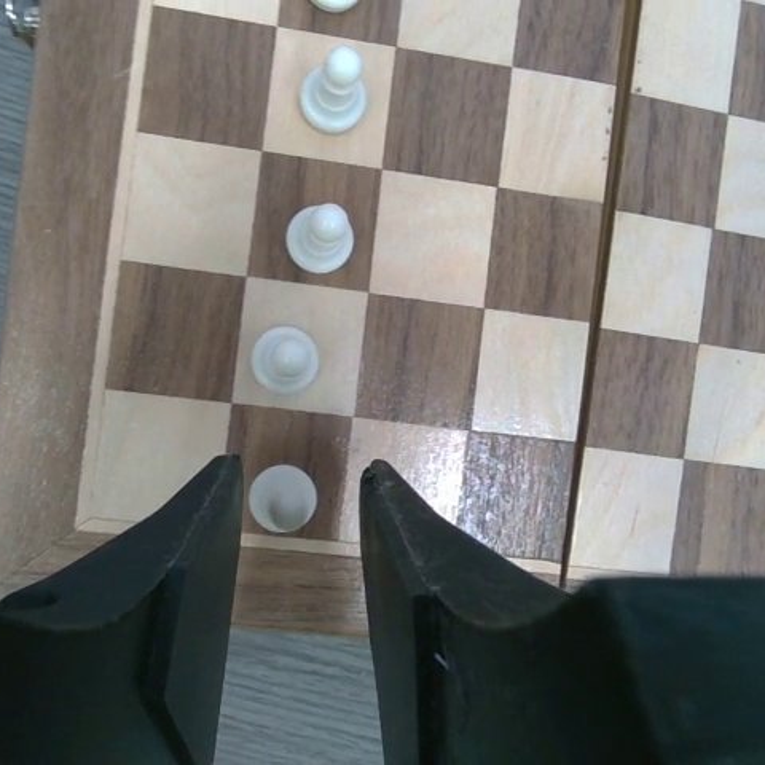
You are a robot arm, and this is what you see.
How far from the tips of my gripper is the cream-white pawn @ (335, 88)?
0.084 metres
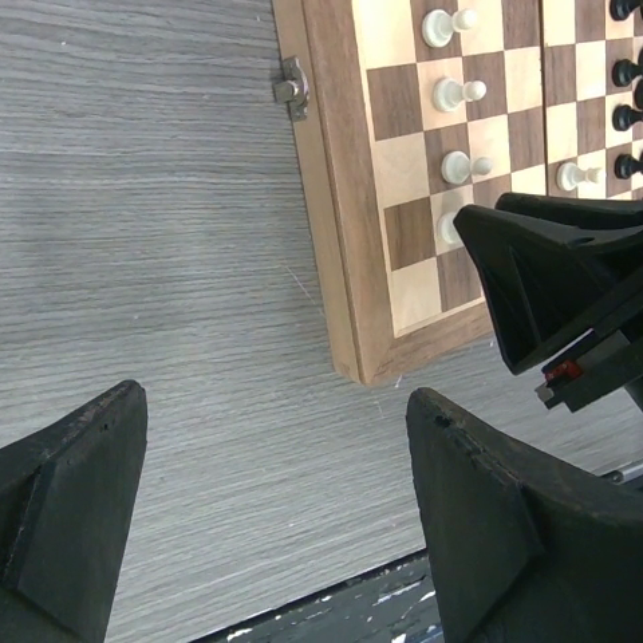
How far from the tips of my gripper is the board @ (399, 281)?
0.153 metres
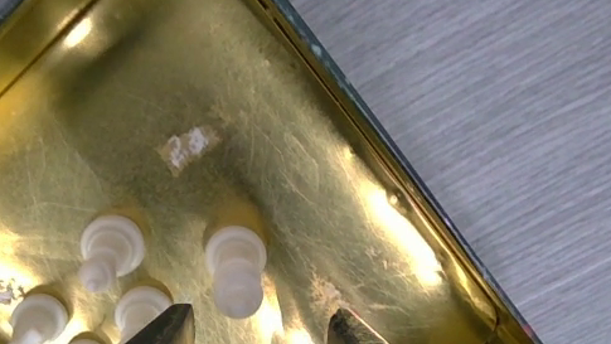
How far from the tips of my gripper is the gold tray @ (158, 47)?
0.084 metres
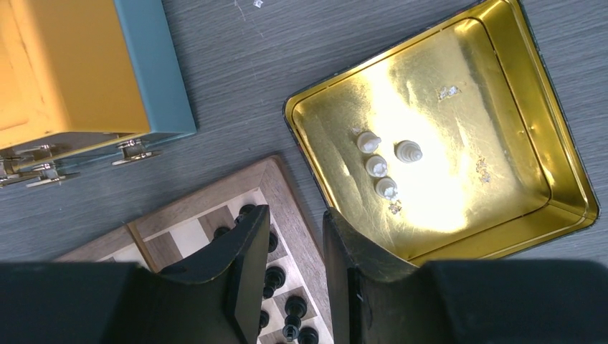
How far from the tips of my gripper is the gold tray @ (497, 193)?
0.203 metres
